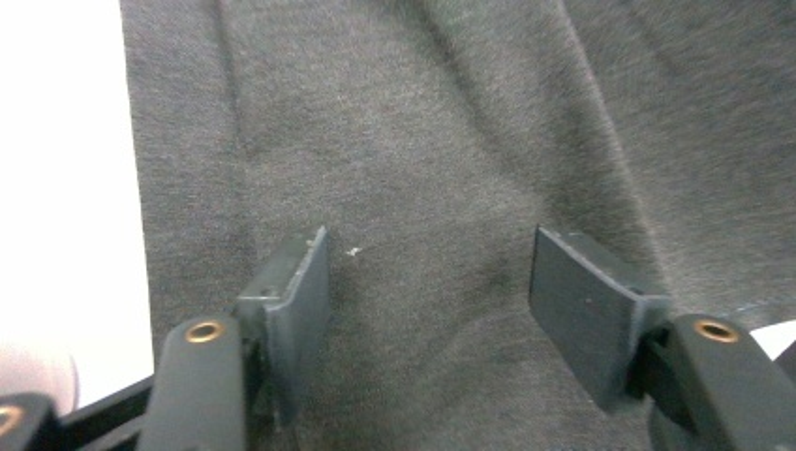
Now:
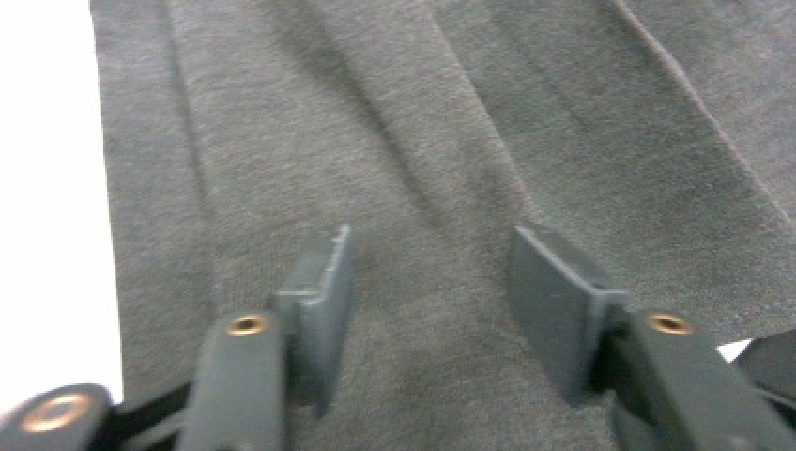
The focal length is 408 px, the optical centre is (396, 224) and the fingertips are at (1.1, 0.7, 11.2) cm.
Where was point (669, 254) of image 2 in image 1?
[750, 218]
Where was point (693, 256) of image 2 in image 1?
[781, 220]
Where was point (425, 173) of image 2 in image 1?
[497, 111]
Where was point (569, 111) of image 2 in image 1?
[656, 51]
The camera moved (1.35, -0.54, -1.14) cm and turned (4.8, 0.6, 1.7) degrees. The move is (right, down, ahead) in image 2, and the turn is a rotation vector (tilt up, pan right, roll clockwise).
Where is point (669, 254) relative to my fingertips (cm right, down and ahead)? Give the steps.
Same point in image 1: (750, 218)
Lens distortion: small
Without the rotation = (750, 218) rotated by (-4.8, -0.6, -1.7) degrees = (743, 242)
Disparity in x = 743 − 669 = 74 px
Pixels from centre = 743 − 396 = 347 px
Depth = (focal length × move right − pixels from centre × move ahead) ÷ disparity = (408 × 1.35 − 347 × (-1.14)) ÷ 74 = (550.8 − (-395.58)) ÷ 74 = 946.38 ÷ 74 = 12.8 cm
Right of the camera = (x − centre x) × depth ÷ focal length = (669 − 396) × 12.8 ÷ 408 = 8.6 cm
Down from the camera = (y − centre y) × depth ÷ focal length = (254 − 224) × 12.8 ÷ 408 = 0.9 cm
Offset = (right, down, depth) − fingertips = (8.6, 0.9, 12.8) − (1.1, 0.7, 11.2) = (7.5, 0.2, 1.6) cm
Is that point where the fingertips would close? no
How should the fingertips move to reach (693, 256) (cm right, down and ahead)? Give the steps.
Same point in image 1: (781, 220)
Lens distortion: small
Without the rotation = (781, 220) rotated by (-4.8, -0.6, -1.7) degrees = (774, 243)
Disparity in x = 774 − 693 = 81 px
Pixels from centre = 774 − 396 = 378 px
Depth = (focal length × move right − pixels from centre × move ahead) ÷ disparity = (408 × 1.35 − 378 × (-1.14)) ÷ 81 = (550.8 − (-430.92)) ÷ 81 = 981.72 ÷ 81 = 12.1 cm
Right of the camera = (x − centre x) × depth ÷ focal length = (693 − 396) × 12.1 ÷ 408 = 8.8 cm
Down from the camera = (y − centre y) × depth ÷ focal length = (256 − 224) × 12.1 ÷ 408 = 0.9 cm
Offset = (right, down, depth) − fingertips = (8.8, 0.9, 12.1) − (1.1, 0.7, 11.2) = (7.7, 0.2, 0.9) cm
Is that point where the fingertips would close? no
